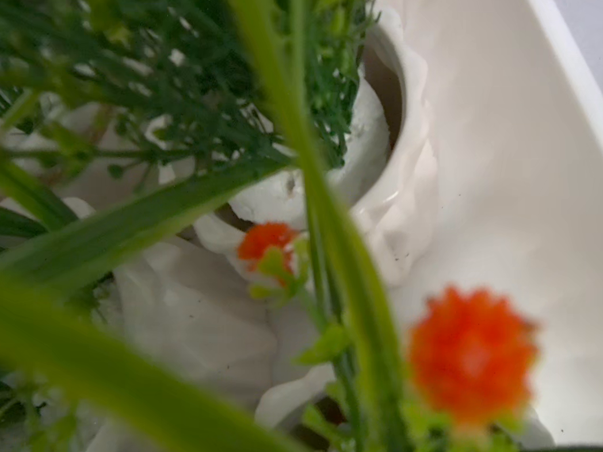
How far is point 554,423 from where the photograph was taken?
132mm

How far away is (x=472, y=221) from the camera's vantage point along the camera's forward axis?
162 mm

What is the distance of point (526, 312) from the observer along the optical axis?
145 mm

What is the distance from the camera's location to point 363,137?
110 mm

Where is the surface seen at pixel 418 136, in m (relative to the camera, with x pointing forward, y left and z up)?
(0.102, -0.032, 0.022)

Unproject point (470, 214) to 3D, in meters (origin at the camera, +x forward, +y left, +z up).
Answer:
(0.163, -0.076, 0.005)

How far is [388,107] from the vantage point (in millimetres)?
110

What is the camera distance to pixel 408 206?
11.5cm

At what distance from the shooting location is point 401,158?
10.0 cm

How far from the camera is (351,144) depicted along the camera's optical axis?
0.110 m

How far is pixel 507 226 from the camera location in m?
0.157
